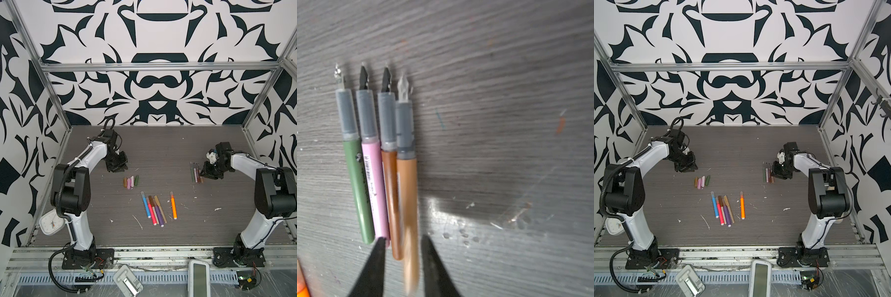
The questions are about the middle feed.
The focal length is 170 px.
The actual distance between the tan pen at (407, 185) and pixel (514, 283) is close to 9 cm.
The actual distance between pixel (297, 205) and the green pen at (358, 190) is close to 10 cm.
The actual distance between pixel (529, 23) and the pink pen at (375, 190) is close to 11 cm.
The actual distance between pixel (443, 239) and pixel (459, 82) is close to 10 cm.
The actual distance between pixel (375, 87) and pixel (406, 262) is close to 11 cm.
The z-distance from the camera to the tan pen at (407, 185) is 10 cm.
